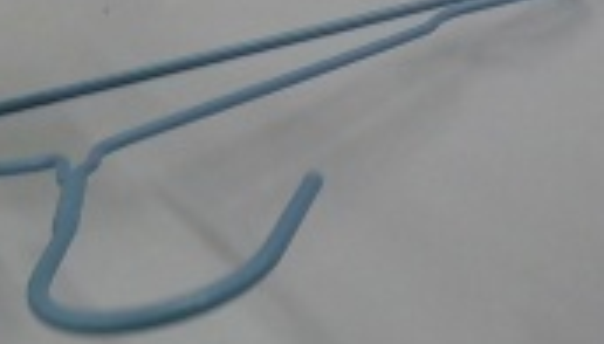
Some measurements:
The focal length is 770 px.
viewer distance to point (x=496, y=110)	270 mm.
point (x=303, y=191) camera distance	252 mm.
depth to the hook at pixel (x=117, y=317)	225 mm.
